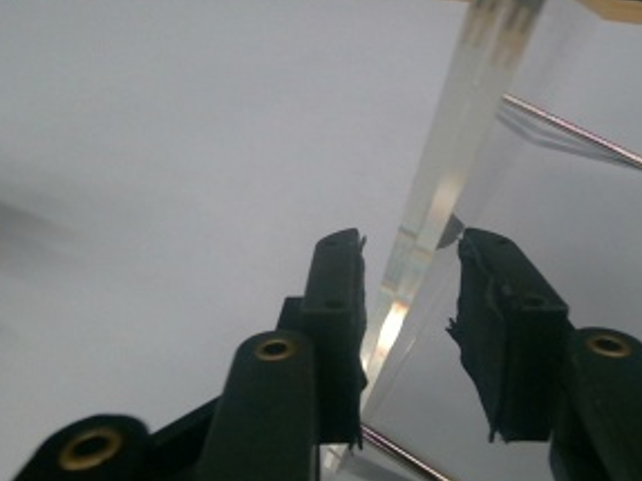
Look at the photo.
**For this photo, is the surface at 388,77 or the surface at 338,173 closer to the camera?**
The surface at 338,173.

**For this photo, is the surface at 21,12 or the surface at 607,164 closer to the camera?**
The surface at 607,164.

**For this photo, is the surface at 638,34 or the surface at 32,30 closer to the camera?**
The surface at 638,34.

